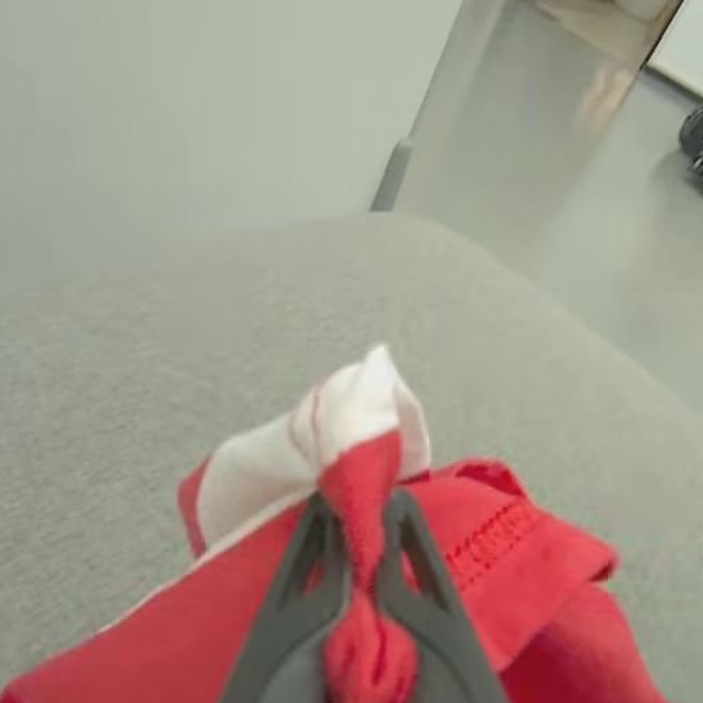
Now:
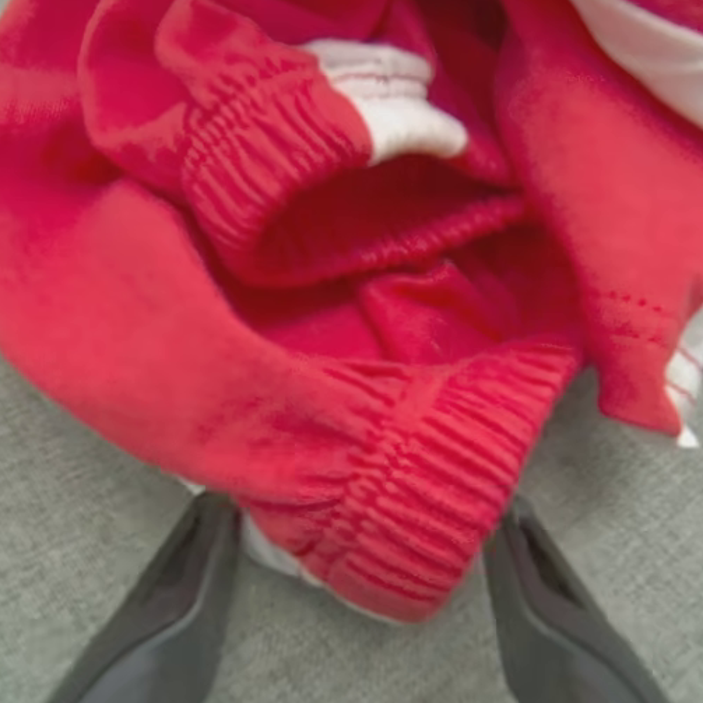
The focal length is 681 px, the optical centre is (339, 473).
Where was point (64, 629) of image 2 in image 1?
out of view
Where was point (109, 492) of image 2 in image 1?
out of view
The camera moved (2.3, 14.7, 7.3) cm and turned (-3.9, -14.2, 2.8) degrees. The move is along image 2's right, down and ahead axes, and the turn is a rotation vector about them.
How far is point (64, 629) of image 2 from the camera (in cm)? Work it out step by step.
In image 1: out of view, so can't triangulate
Depth by eye ≈ 9.3 cm
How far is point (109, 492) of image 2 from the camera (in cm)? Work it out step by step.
In image 1: out of view, so can't triangulate
Depth by eye ≈ 10.6 cm
